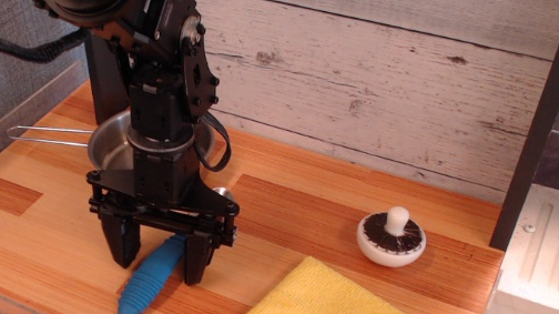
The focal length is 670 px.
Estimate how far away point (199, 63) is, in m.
0.370
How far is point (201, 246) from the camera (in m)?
0.434
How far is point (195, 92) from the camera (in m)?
0.379
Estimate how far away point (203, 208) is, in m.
0.423
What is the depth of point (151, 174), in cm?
41.3
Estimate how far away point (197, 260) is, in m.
0.443
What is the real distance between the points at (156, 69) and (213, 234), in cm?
11.0
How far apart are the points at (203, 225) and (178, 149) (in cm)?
6.0
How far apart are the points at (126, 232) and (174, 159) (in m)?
0.084
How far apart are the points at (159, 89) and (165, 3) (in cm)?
5.9
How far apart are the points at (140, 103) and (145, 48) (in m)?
0.062
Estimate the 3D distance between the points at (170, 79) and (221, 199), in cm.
8.6
